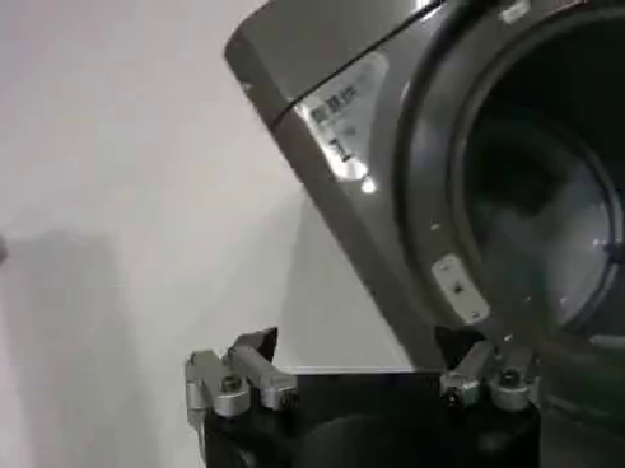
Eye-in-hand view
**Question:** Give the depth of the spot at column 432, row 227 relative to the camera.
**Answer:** 46.9 cm from the camera.

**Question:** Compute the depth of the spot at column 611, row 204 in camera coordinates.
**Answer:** It's about 52.0 cm away.

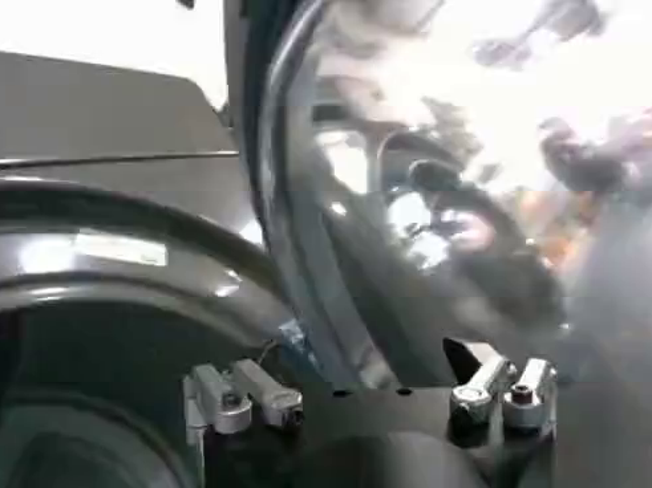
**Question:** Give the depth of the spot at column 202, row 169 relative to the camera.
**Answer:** 47.7 cm from the camera.

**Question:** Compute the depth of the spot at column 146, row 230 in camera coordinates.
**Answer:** It's about 40.1 cm away.

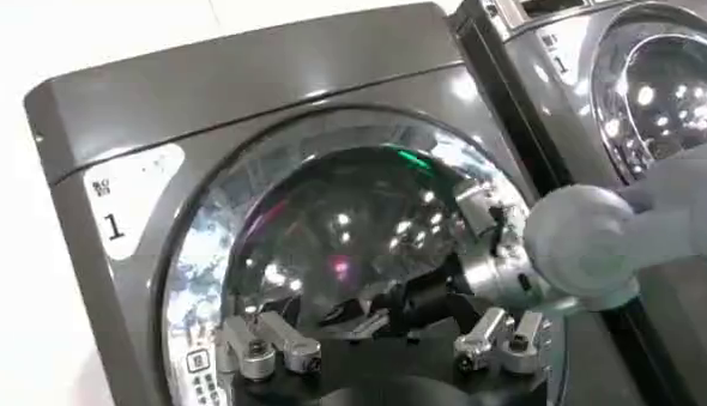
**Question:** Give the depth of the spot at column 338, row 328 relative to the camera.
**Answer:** 45.9 cm from the camera.

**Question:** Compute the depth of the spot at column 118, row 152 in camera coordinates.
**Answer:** It's about 47.7 cm away.

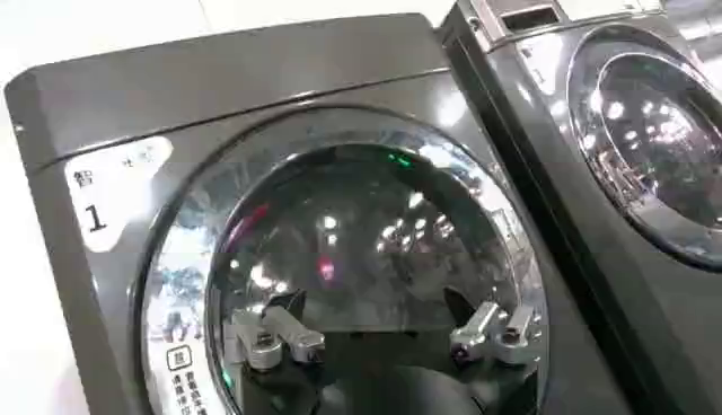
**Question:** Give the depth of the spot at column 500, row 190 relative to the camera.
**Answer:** 57.0 cm from the camera.

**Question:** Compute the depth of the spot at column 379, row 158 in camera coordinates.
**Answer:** It's about 54.1 cm away.

